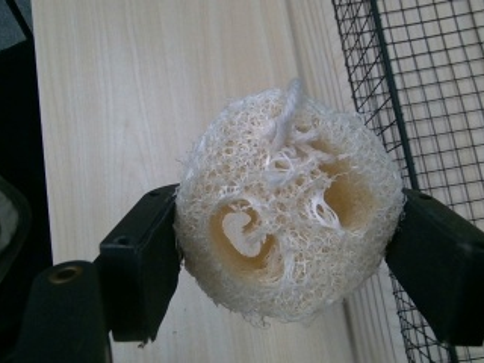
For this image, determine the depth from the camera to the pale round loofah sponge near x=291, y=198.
0.071 m.
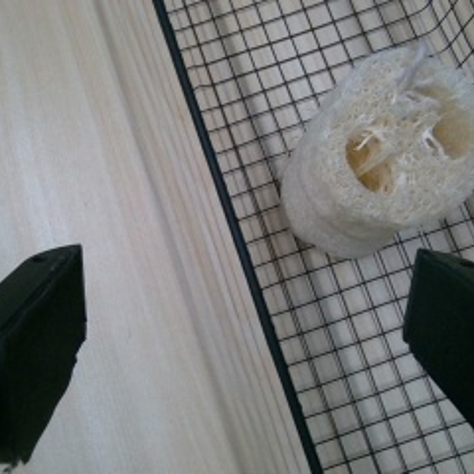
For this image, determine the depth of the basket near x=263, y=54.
0.243 m.
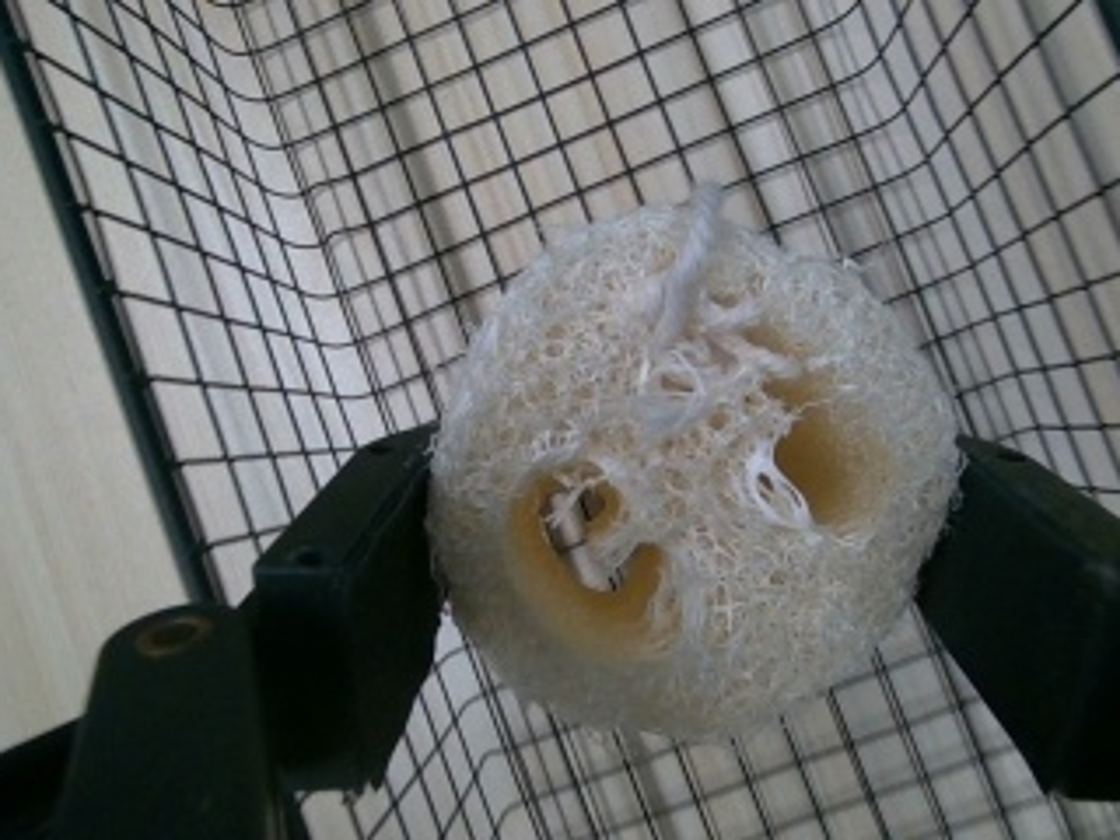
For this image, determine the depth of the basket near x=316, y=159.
0.189 m.
